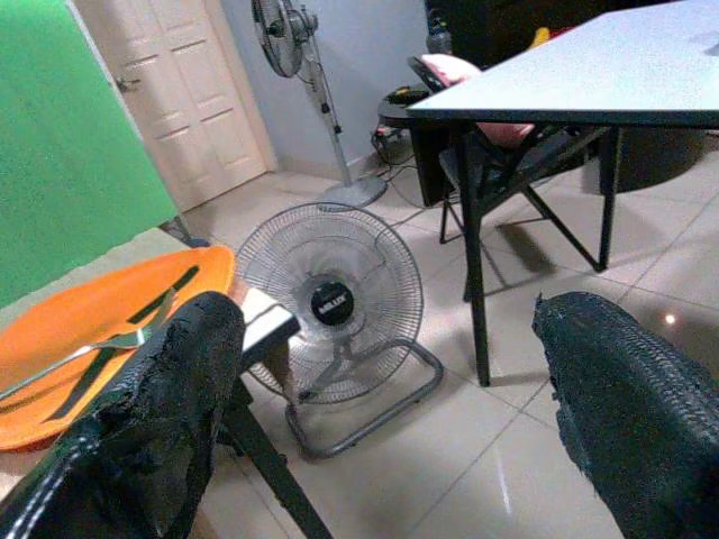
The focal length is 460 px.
In terms of distance to the camera, between the fork near (83, 347) and the surface at (333, 221) the larger belongs to the surface at (333, 221).
The image puts the surface at (75, 241) at a depth of 21.6 inches.
In the comparison between the surface at (576, 297) and the surface at (321, 390), the closer to the camera is the surface at (576, 297).
The fork near (83, 347) and the surface at (653, 353) sit about 16.1 inches from each other.
